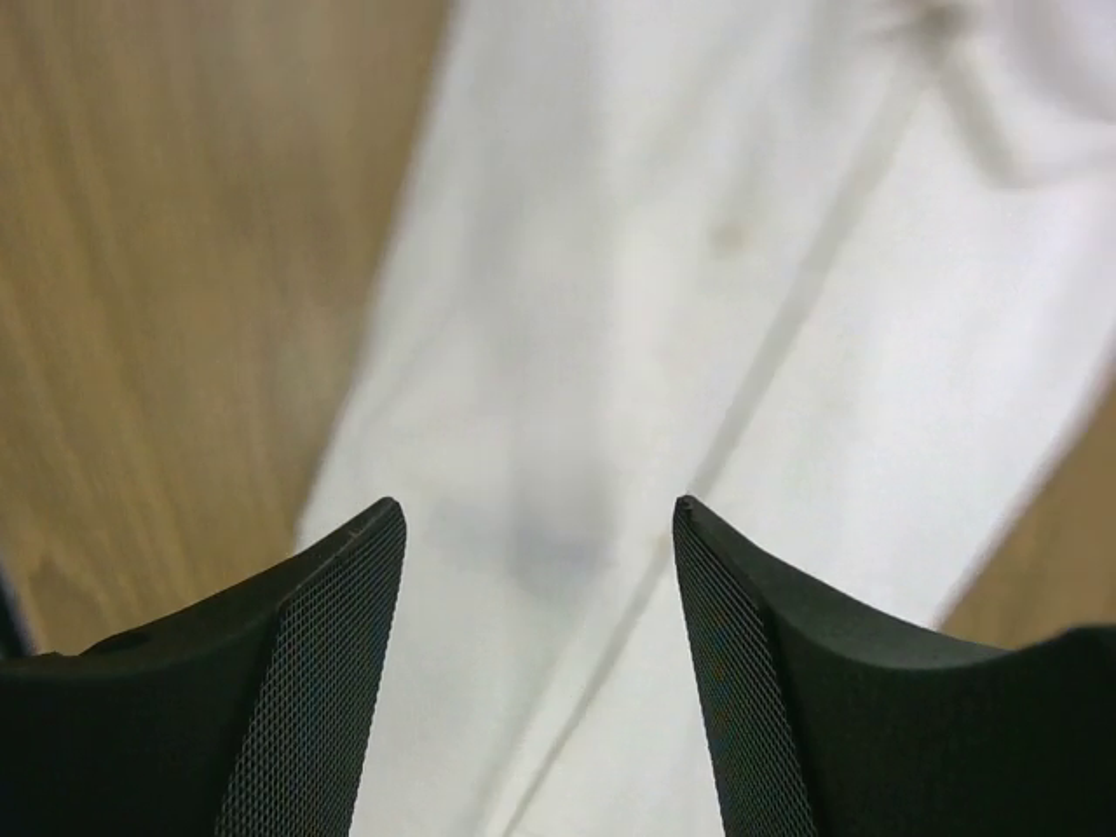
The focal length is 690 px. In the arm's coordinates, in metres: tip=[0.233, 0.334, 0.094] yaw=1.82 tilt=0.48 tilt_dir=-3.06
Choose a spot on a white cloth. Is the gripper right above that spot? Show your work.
White cloth: at (773, 260)
Spot straight below the gripper: (521, 382)
Offset right in the picture ≈ 0.082 m
Offset up in the picture ≈ 0.038 m
Picture right, in the arm's axes = (cos(yaw), sin(yaw)) = (cos(1.82), sin(1.82)) = (-0.247, 0.969)
Picture up, in the arm's axes = (-sin(yaw), cos(yaw)) = (-0.969, -0.247)
Move = offset right × picture right + offset up × picture up = 0.082 × (-0.247, 0.969) + 0.038 × (-0.969, -0.247) = (-0.057, 0.070) m
Target = tip + move = (0.233, 0.334) + (-0.057, 0.070) = (0.176, 0.404) m
Distance to move = √((-0.057)² + 0.070²) = 0.090 m
Lined up (within 0.02 m)? 0.090 ≥ 0.02, so no
